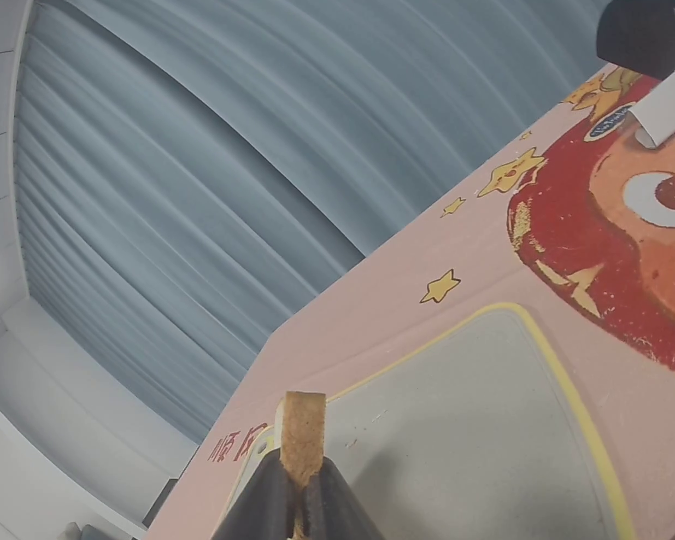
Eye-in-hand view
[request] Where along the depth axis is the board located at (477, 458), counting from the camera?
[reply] ~9.1 centimeters
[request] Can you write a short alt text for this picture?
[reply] A tilted view of a gripper holding a small brown piece over a pink surface printed with stars and a red cartoon figure, with a blue-grey curtain behind.
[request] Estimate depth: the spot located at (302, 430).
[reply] ~7.1 centimeters
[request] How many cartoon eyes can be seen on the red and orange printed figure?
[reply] One cartoon eye can be seen.
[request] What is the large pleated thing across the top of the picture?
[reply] A blue-grey curtain
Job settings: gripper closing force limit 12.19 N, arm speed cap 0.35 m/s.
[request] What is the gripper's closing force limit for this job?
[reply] 12.19 N
